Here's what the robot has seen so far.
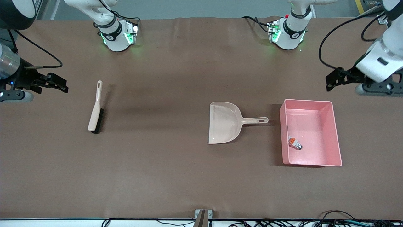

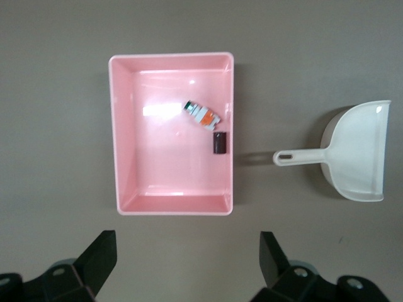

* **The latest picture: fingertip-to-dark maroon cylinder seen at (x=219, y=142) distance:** 404 mm.
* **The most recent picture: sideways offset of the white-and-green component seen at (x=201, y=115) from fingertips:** Right by 6 mm.
